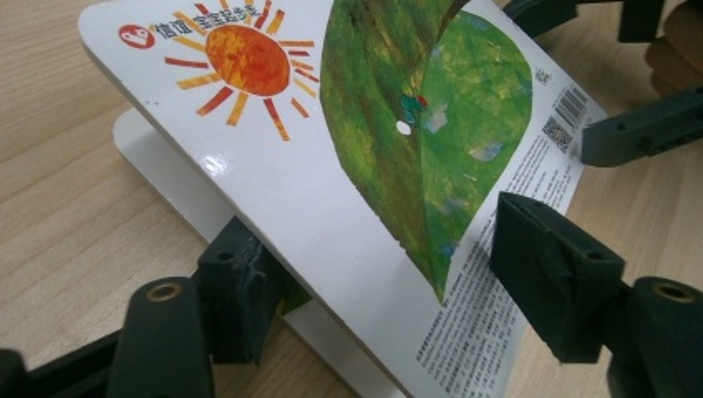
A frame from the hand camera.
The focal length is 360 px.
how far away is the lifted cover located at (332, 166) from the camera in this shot The camera is 86 millimetres from the lifted cover located at (332, 166).
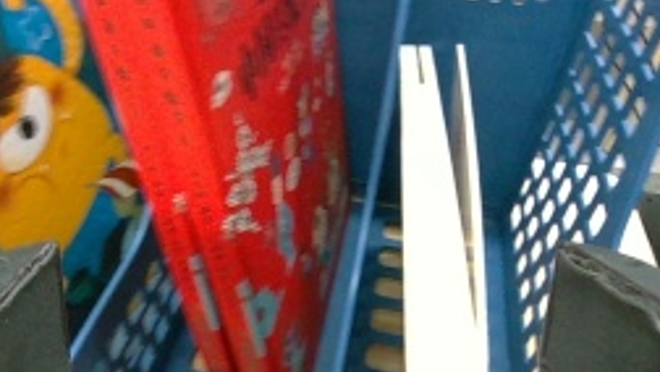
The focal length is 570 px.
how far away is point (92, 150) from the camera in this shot The camera is 231 millimetres from point (92, 150).
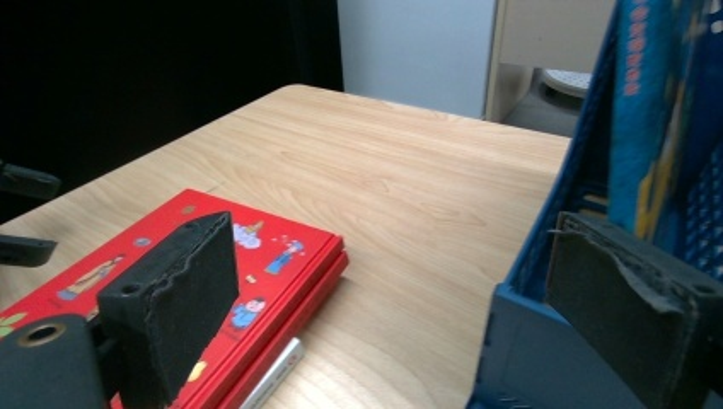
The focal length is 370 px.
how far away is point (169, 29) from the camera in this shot The camera is 1334 millimetres from point (169, 29).
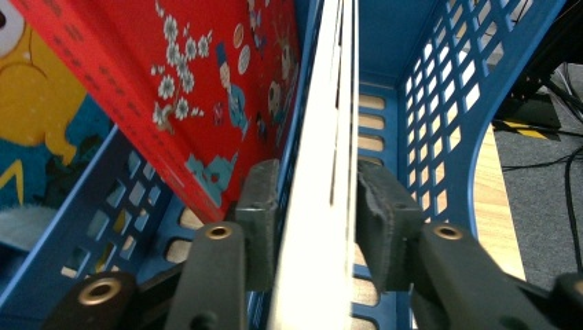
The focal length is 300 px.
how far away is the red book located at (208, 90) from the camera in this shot The camera is 115 millimetres from the red book located at (208, 90).
